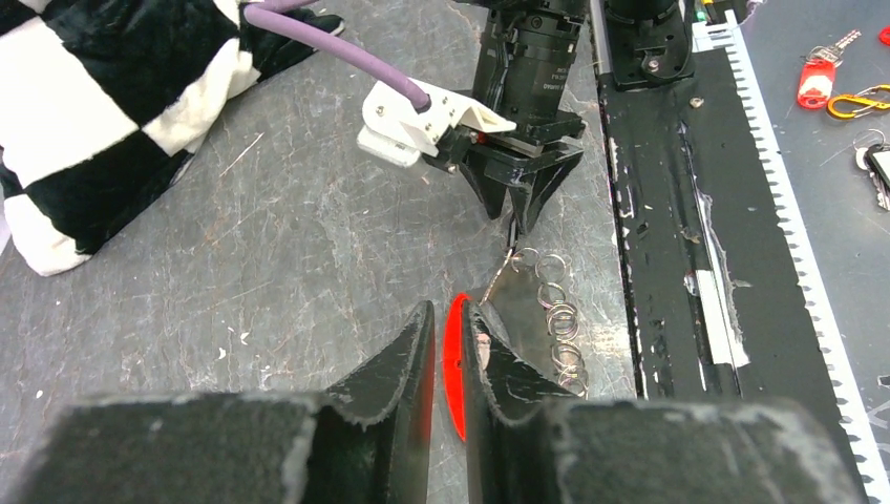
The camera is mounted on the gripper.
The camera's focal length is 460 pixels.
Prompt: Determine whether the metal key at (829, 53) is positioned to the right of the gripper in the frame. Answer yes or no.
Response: yes

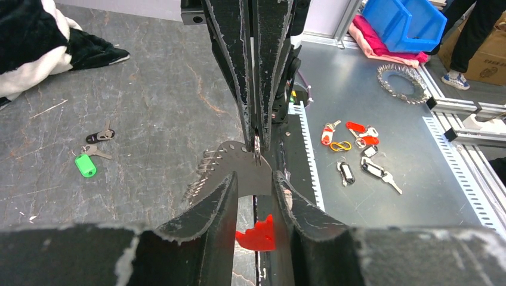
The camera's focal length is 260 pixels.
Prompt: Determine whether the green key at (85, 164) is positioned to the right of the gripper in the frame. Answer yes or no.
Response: no

